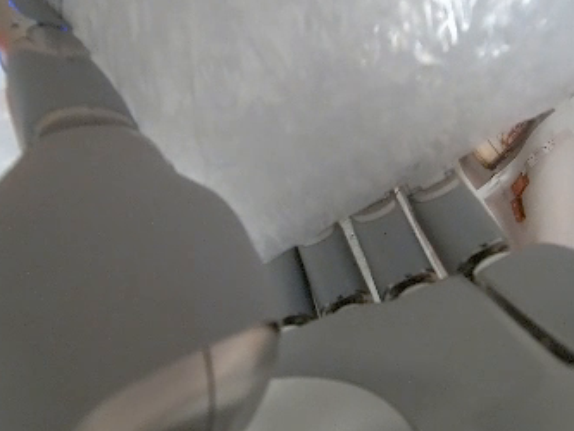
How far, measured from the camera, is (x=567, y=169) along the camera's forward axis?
1.596 ft

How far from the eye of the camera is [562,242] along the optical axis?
50.5 centimetres

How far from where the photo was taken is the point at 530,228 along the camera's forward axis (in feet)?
1.791

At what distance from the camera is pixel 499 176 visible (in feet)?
1.913

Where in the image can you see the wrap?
[443,42]

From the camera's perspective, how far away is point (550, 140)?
500 mm
